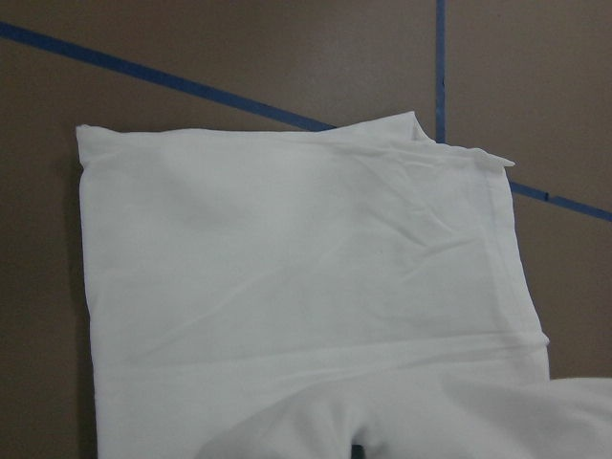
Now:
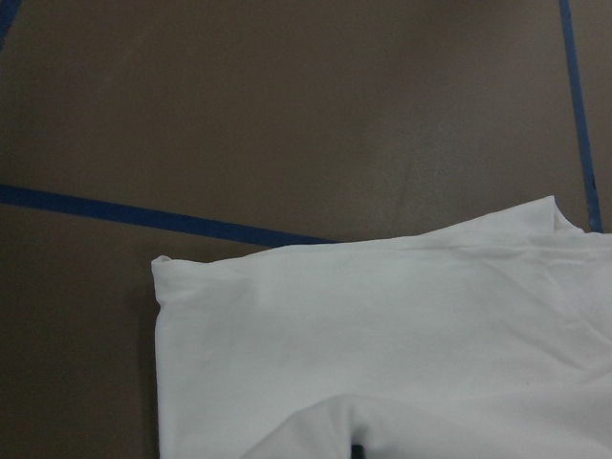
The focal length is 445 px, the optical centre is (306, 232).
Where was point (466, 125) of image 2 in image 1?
[347, 22]
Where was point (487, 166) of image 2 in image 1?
[360, 57]
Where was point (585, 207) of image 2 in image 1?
[435, 101]
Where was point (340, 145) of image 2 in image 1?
[239, 20]
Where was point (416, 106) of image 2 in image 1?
[307, 0]
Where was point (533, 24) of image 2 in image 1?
out of view
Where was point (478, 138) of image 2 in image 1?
[356, 34]
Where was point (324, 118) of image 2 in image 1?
out of view
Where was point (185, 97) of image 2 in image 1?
out of view
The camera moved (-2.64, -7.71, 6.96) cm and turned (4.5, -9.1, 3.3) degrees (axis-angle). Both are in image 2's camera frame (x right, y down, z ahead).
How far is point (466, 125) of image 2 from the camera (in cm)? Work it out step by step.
Match in image 1: (347, 22)
Lens distortion: small
With the camera's turn undone = (347, 22) rotated by (-4.5, 9.1, -3.3) degrees = (406, 55)
Parallax in y = 55 − 125 = -70 px
Pixels from centre = 55 − 232 = -177 px
Depth = (focal length × move down − pixels from centre × move ahead) ÷ parallax = (445 × (-7.71) − (-177) × 6.96) ÷ (-70) = (-3430.95 − (-1231.92)) ÷ (-70) = -2199.03 ÷ (-70) = 31.4 cm
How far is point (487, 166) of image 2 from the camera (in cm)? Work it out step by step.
Match in image 1: (360, 57)
Lens distortion: small
With the camera's turn undone = (360, 57) rotated by (-4.5, 9.1, -3.3) degrees = (422, 87)
Parallax in y = 87 − 166 = -79 px
Pixels from centre = 87 − 232 = -145 px
Depth = (focal length × move down − pixels from centre × move ahead) ÷ parallax = (445 × (-7.71) − (-145) × 6.96) ÷ (-79) = (-3430.95 − (-1009.2)) ÷ (-79) = -2421.75 ÷ (-79) = 30.7 cm
